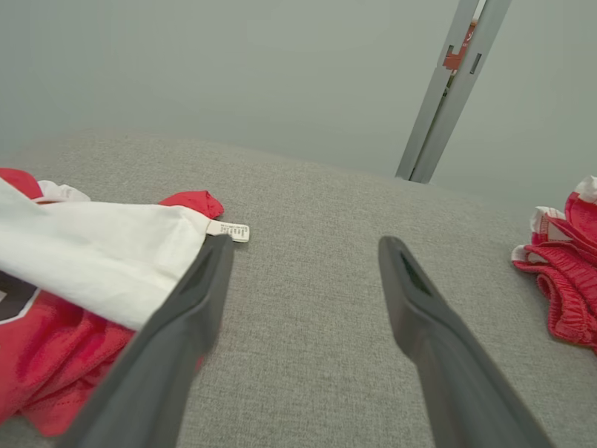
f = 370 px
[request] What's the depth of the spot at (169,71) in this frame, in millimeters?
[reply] ~695 millimeters
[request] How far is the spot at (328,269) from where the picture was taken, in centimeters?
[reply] ~27.8 centimeters
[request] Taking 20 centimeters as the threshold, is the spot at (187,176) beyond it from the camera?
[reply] yes
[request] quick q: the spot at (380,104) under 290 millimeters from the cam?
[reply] no
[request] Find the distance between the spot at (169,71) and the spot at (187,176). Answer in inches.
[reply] ~17.3 inches
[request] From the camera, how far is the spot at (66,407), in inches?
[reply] ~6.3 inches
